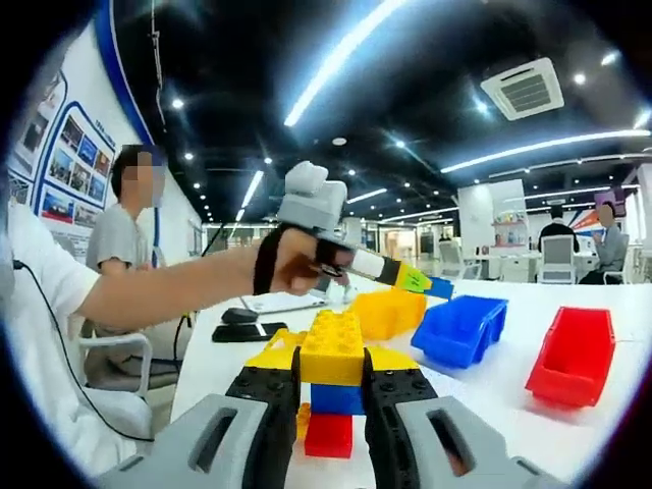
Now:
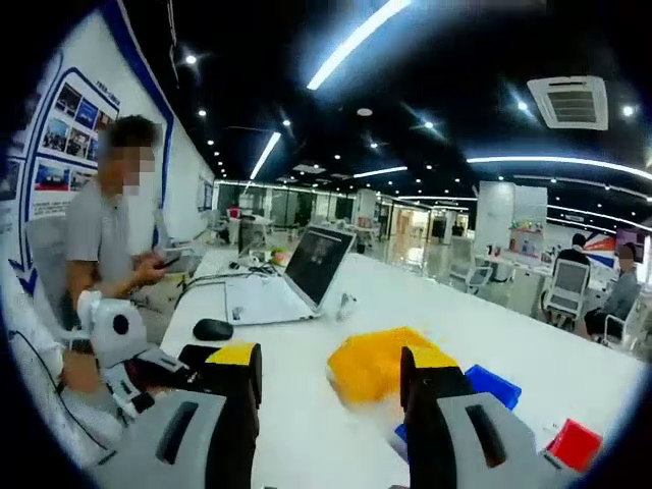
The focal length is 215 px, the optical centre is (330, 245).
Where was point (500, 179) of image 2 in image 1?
[476, 182]
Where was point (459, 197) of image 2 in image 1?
[441, 209]
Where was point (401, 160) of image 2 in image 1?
[380, 183]
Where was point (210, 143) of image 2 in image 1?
[196, 186]
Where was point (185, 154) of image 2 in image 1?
[174, 198]
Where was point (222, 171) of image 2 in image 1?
[209, 215]
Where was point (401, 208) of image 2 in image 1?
[387, 231]
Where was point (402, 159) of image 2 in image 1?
[381, 182]
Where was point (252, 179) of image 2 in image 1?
[238, 221]
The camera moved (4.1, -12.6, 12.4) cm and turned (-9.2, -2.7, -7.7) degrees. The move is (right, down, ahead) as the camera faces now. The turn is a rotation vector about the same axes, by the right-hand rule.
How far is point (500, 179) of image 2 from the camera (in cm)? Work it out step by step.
Same point in image 1: (476, 182)
Lens distortion: too large to triangulate
Depth ≈ 370.6 cm
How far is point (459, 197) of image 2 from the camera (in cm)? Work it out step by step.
Same point in image 1: (441, 209)
Lens distortion: too large to triangulate
Depth ≈ 458.0 cm
